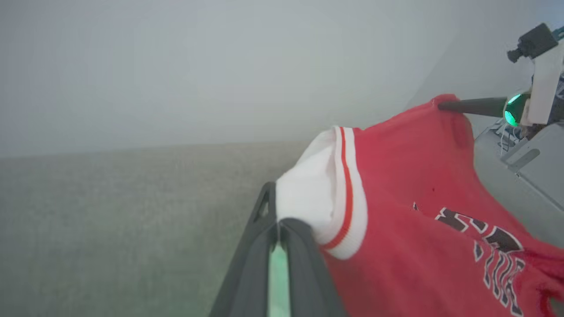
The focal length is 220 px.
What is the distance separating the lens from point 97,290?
0.151 metres

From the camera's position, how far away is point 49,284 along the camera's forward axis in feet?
0.478

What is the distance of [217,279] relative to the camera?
0.570 feet

